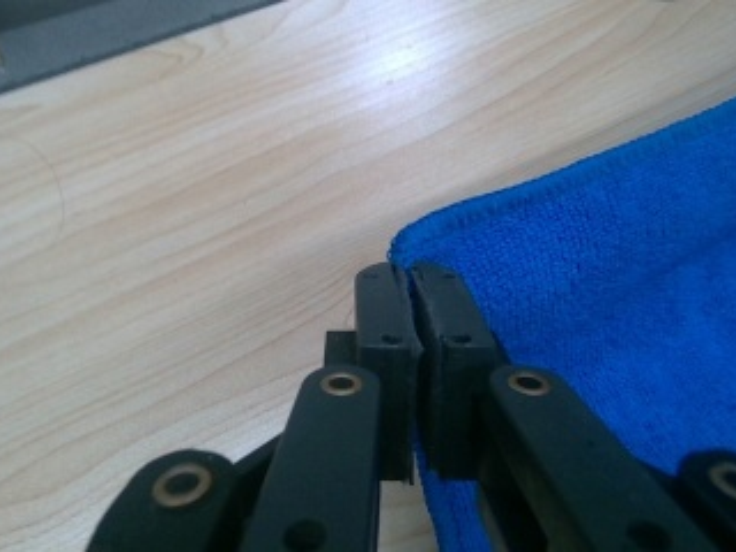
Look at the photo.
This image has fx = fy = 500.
(1) Could you check if the spot at pixel (155, 148) is closer to the camera than 15 centimeters?
Solution: No.
(2) the depth at the spot at pixel (215, 180) in centimetres?
Solution: 20.8 centimeters.
(3) Going by depth from the camera, is the spot at pixel (56, 21) the nearer one relative to the spot at pixel (277, 428)?
Solution: No.
(4) depth from camera for the spot at pixel (77, 196)
Measure in centimetres.
Solution: 20.2 centimeters.
(5) 10 centimeters — is the spot at pixel (83, 159) closer than that to the camera?
Solution: No.
(6) From this vantage point, how far off is the spot at pixel (254, 221) in centimetres?
Solution: 19.7 centimeters.
